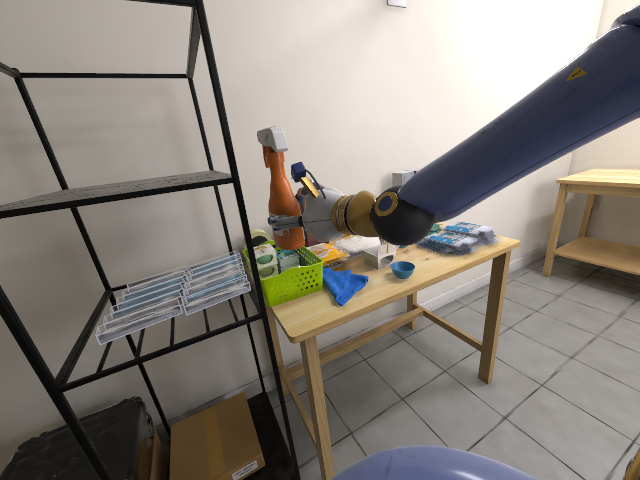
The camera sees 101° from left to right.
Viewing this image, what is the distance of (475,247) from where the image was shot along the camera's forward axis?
102.6 cm

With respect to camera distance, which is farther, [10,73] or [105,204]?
[105,204]

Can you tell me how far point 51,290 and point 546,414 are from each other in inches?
78.17

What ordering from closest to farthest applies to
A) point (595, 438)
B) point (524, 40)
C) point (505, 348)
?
point (595, 438) → point (505, 348) → point (524, 40)

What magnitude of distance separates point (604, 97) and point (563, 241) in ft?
10.02

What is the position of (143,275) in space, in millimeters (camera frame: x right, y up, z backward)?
(-669, -135, -1001)

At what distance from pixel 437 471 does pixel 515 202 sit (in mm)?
2362

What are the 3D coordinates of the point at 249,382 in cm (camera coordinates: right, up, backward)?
(-35.9, -72.5, -134.3)

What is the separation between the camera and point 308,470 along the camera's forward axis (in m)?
1.04

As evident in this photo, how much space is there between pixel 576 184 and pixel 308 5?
2.07 m

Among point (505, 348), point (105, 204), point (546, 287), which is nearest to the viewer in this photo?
point (105, 204)

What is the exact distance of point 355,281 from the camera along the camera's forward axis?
0.87 meters

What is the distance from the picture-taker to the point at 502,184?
252 mm

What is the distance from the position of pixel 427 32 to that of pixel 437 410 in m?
1.80

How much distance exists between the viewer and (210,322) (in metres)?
1.17

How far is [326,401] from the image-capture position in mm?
1308

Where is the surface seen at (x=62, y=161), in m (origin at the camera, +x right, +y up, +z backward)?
(-0.799, 0.244, -0.819)

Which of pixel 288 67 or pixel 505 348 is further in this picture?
pixel 505 348

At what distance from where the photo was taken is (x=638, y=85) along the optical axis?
0.613 ft

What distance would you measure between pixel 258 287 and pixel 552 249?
7.952ft

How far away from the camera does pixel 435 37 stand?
1327mm

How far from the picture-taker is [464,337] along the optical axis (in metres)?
1.36

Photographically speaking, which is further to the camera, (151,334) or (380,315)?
(380,315)
